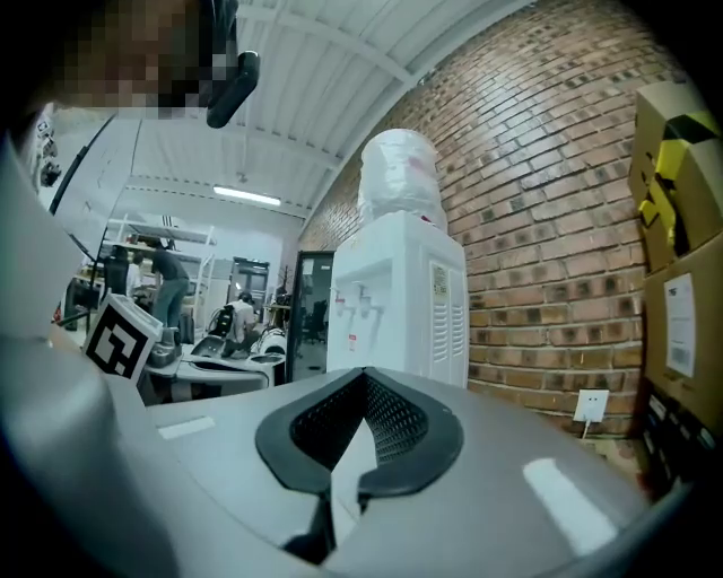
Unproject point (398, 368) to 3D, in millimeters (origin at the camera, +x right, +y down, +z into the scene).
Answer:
(56, 140, 260)

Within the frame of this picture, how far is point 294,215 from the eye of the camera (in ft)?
11.835

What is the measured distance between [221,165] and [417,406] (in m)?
3.734

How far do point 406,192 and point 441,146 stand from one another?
62.4 centimetres

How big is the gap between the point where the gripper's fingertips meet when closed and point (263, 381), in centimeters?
13.4

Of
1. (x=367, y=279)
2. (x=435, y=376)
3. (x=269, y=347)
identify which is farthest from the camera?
(x=269, y=347)

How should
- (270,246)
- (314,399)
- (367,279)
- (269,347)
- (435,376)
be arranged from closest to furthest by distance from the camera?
(314,399), (435,376), (367,279), (269,347), (270,246)

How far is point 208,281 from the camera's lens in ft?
8.614

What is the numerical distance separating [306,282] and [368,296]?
83.3 cm

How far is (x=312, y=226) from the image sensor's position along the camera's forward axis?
2.895 m

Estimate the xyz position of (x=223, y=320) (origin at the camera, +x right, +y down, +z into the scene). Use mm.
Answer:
(-1654, 428, 1644)

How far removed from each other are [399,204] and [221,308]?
2256 mm

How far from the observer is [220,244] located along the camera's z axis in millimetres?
3112

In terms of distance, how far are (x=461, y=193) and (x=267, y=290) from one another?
4209 millimetres

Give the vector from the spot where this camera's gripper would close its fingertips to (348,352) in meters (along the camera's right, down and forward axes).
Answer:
(-0.035, 0.135, 0.335)

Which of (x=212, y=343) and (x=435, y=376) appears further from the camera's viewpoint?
(x=212, y=343)

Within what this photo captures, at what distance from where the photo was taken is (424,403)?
0.214 ft

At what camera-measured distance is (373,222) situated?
1.228 feet

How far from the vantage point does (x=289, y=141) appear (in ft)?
6.013

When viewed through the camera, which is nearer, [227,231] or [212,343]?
[212,343]

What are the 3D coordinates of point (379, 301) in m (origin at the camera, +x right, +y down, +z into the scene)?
(0.033, 0.040, 0.367)

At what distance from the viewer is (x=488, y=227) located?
0.509m

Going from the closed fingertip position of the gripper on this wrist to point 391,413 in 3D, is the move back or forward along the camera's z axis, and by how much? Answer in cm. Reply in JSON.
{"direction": "back", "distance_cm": 2.9}

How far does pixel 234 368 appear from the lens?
0.541ft

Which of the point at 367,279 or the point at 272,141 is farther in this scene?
the point at 272,141

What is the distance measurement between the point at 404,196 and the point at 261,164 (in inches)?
121.42

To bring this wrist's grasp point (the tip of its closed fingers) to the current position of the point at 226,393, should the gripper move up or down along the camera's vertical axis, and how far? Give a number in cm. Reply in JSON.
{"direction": "down", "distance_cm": 5.6}
